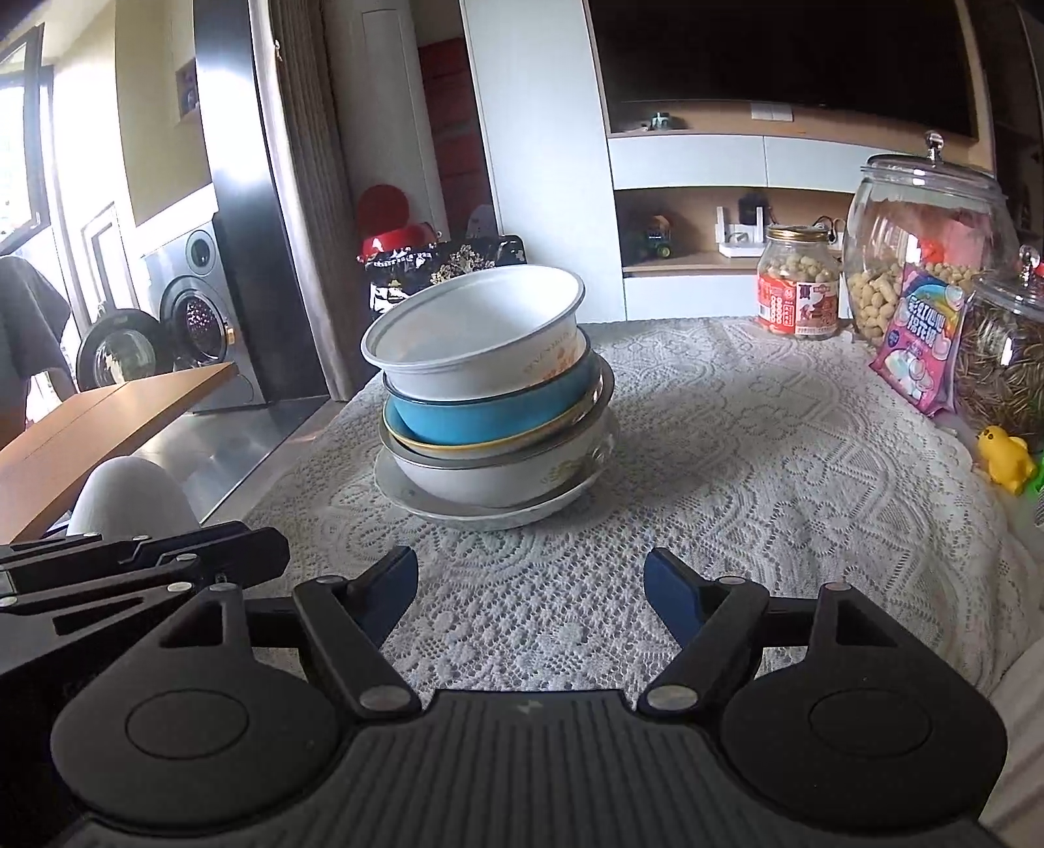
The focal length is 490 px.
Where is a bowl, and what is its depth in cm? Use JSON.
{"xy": [432, 334], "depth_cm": 35.3}
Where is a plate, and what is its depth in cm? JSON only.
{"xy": [397, 487], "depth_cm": 33.4}
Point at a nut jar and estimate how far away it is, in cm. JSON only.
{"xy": [799, 272], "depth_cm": 53.2}
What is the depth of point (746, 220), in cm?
180.7
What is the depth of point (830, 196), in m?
1.643
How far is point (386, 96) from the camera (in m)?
1.413
